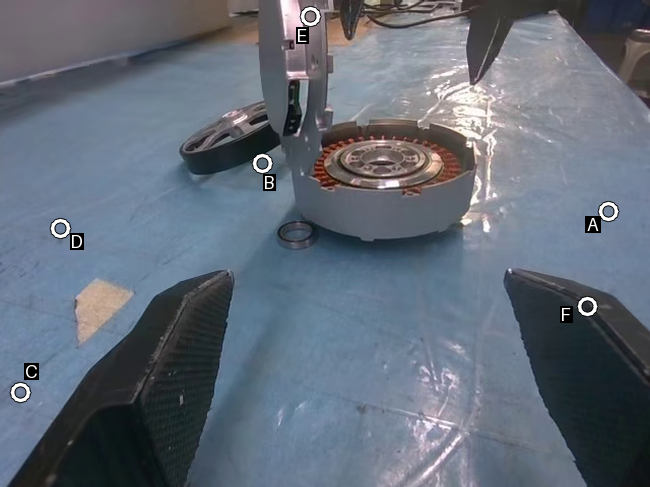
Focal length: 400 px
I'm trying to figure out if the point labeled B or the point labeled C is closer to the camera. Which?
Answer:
The point labeled C.
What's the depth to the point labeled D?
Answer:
8.4 inches.
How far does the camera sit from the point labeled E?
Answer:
5.4 inches.
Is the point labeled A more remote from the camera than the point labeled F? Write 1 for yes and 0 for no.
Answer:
1
